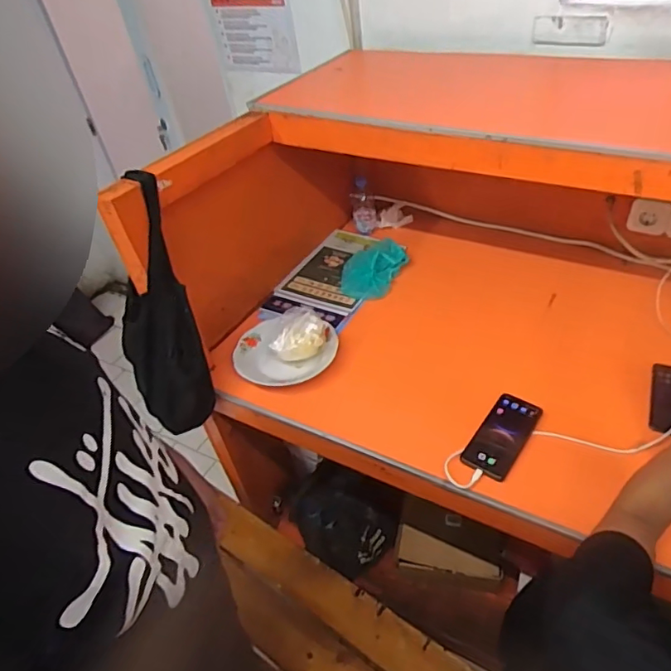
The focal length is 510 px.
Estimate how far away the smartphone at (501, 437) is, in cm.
88.4
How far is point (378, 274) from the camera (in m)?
1.244
